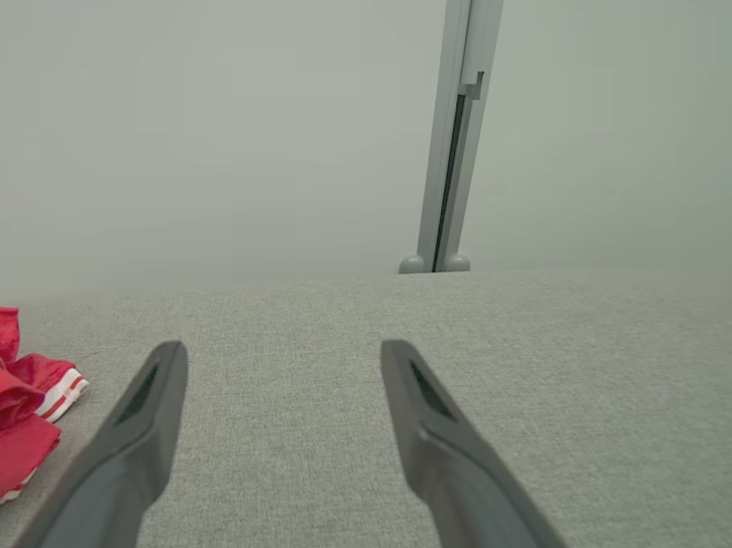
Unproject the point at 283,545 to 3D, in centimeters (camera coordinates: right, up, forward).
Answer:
(-3.4, -11.4, 19.3)

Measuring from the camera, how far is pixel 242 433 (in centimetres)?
24.9

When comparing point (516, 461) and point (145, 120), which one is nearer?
point (516, 461)

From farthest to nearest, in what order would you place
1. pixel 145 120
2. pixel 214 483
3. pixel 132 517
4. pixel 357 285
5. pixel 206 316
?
pixel 145 120
pixel 357 285
pixel 206 316
pixel 214 483
pixel 132 517

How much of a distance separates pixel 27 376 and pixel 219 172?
1.580 feet

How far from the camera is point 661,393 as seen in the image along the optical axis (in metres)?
0.30

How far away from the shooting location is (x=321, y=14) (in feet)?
2.06

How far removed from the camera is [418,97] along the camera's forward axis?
27.49 inches

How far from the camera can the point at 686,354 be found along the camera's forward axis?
341mm

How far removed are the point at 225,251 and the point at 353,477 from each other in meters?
0.57

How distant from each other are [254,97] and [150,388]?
2.076ft

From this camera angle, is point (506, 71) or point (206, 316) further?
point (506, 71)

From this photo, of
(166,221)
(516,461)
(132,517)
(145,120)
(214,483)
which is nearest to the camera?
(132,517)

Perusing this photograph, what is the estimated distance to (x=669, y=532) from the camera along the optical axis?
0.21m

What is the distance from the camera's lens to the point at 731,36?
0.73 metres

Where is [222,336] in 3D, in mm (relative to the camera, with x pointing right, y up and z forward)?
(-102, -45, 339)

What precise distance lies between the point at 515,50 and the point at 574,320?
1.490 ft

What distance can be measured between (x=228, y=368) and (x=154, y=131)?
472 mm

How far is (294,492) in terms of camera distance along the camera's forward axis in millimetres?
217

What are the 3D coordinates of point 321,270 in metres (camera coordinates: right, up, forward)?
(-0.072, 0.006, 0.782)

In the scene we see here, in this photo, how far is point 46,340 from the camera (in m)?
0.33

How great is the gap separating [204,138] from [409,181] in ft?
0.98

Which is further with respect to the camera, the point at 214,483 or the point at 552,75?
the point at 552,75
